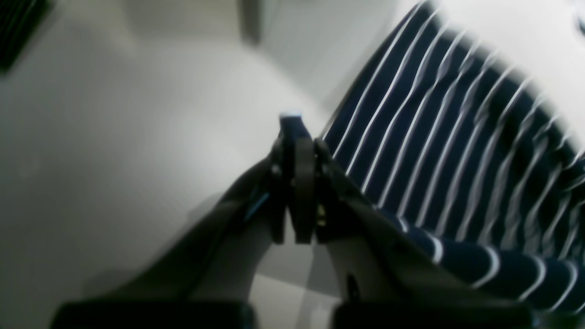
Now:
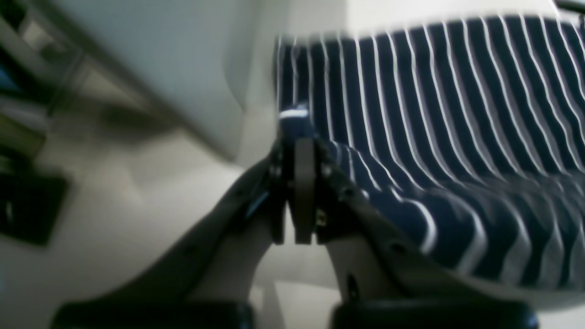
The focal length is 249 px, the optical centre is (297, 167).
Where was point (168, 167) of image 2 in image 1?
[161, 34]
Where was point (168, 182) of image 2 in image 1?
[158, 50]
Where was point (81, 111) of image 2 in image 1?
out of view
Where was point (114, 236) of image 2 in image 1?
[71, 89]
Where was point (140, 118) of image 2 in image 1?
out of view
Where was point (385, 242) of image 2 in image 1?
on the gripper
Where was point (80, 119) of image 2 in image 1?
out of view
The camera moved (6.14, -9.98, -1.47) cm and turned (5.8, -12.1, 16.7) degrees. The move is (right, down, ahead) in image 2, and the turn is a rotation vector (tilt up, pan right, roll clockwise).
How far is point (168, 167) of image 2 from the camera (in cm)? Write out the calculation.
In image 1: (161, 34)
Lens distortion: small
Without the rotation = (161, 34) rotated by (-5.8, 12.1, -16.7) degrees = (202, 106)
Shift in y = 106 - 167 = -61 px
Pixels from centre = 106 - 167 = -61 px
Depth = (focal length * move down - pixels from centre * move ahead) / shift = (249 * (-9.98) - (-61) * (-1.47)) / (-61) = (-2485.02 - 89.67) / (-61) = -2574.69 / (-61) = 42.2 cm
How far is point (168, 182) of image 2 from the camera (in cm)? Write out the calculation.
In image 1: (158, 50)
Lens distortion: small
Without the rotation = (158, 50) rotated by (-5.8, 12.1, -16.7) degrees = (203, 120)
Shift in y = 120 - 182 = -62 px
Pixels from centre = 120 - 167 = -47 px
Depth = (focal length * move down - pixels from centre * move ahead) / shift = (249 * (-9.98) - (-47) * (-1.47)) / (-62) = (-2485.02 - 69.09) / (-62) = -2554.11 / (-62) = 41.2 cm
